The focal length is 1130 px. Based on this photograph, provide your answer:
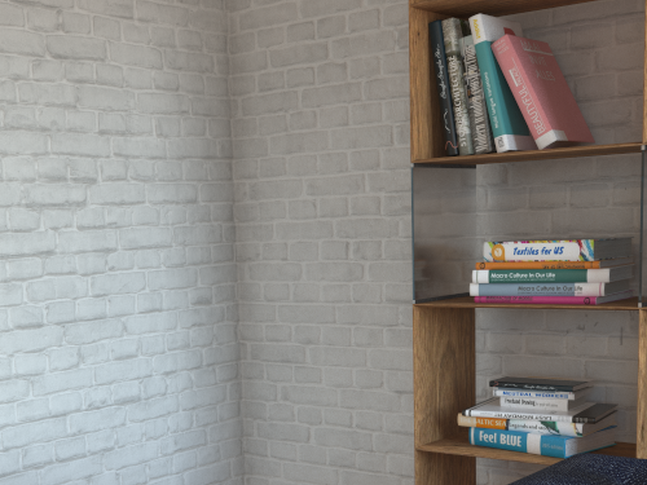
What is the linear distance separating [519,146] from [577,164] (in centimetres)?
28

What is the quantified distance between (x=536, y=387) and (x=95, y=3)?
5.98 feet

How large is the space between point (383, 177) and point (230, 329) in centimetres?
83

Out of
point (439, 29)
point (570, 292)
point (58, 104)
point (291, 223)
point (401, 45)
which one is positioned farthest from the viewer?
point (291, 223)

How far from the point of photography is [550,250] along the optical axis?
3.13 metres

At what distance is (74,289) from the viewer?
3566mm

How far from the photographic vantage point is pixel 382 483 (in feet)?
12.7

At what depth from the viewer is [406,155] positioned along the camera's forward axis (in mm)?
3788

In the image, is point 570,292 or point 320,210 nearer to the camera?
point 570,292

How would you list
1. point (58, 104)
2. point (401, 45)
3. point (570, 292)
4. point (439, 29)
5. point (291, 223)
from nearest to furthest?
point (570, 292) → point (439, 29) → point (58, 104) → point (401, 45) → point (291, 223)

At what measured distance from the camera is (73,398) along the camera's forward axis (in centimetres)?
354

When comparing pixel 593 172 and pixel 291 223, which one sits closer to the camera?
pixel 593 172

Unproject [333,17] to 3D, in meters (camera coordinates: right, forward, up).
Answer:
(0.03, 3.94, 0.74)

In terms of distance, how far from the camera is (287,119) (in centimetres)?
407

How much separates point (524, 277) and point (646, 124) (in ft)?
1.67

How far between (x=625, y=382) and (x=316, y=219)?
1.21 m

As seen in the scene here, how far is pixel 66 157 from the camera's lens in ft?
11.7

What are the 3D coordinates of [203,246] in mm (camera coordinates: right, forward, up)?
(-430, 4071, -15)

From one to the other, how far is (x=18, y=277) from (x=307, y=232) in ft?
3.57

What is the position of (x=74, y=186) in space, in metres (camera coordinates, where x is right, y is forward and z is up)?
(-0.79, 3.58, 0.18)

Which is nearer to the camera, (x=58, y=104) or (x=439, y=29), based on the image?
(x=439, y=29)

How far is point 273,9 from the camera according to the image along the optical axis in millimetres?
4087

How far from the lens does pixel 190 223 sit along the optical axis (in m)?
4.02
